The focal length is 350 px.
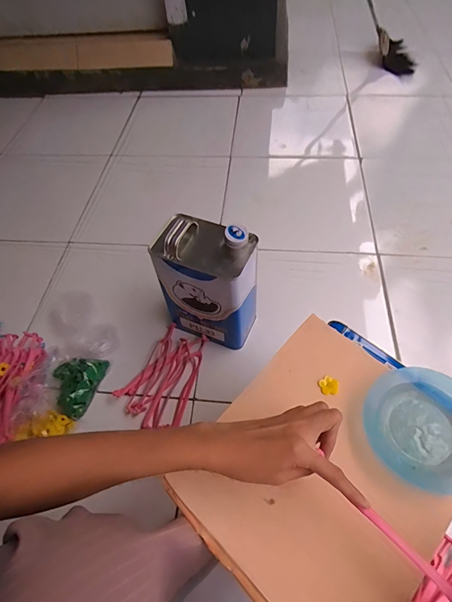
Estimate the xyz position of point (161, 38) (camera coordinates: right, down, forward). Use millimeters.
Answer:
(-229, -939, 1259)

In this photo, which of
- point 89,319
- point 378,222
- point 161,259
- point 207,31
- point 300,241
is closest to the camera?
point 161,259

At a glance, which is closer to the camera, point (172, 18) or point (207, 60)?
point (172, 18)

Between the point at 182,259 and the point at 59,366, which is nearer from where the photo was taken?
the point at 182,259

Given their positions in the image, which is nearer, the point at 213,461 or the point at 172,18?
the point at 213,461

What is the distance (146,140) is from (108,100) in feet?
0.668

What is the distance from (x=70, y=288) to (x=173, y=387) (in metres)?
0.359

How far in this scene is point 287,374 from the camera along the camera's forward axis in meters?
0.436

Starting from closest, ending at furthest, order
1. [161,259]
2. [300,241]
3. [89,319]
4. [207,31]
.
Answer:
[161,259]
[89,319]
[300,241]
[207,31]

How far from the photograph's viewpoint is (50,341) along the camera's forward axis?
0.723 meters

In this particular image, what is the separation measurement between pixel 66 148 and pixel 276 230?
767mm

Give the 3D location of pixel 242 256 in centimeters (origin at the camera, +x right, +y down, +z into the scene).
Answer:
(2.7, -7.1, 56.2)

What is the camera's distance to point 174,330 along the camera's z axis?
73.8 centimetres

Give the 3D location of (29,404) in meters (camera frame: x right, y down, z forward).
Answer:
(-0.348, 0.183, 0.624)

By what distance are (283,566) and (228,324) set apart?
0.413m

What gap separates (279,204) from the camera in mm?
1166

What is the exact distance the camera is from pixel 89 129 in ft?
3.954

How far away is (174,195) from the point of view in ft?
3.449

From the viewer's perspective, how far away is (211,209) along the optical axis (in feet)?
3.101

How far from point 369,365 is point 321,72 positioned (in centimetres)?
143.2

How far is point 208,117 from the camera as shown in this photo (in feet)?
4.109

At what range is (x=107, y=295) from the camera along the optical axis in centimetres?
80.9

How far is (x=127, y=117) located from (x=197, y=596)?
1.303 meters
